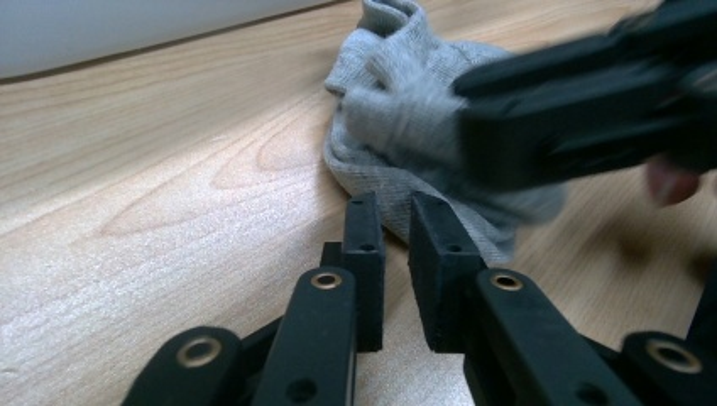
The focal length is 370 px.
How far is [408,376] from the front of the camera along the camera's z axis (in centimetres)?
9.8

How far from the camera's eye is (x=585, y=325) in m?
0.124

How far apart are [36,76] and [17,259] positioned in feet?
0.202

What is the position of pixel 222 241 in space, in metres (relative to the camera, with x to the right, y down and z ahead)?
(-0.038, 0.011, 0.103)

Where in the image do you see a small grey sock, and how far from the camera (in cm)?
[406, 110], 8.7 cm

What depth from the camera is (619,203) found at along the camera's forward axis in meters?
0.164

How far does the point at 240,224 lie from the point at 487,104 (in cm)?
7.3

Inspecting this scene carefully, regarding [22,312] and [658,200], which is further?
[658,200]

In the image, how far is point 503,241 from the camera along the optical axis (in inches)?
4.29

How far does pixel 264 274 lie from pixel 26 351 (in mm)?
52

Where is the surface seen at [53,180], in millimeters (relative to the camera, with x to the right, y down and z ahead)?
(-82, -6, 98)

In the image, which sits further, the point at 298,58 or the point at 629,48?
the point at 298,58

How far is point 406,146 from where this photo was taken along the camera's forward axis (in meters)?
0.091

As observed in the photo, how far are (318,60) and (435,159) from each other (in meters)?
0.087

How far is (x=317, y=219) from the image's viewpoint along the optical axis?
0.378ft

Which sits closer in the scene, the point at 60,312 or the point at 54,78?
the point at 60,312

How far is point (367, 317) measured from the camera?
68mm

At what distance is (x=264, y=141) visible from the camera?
12.5cm
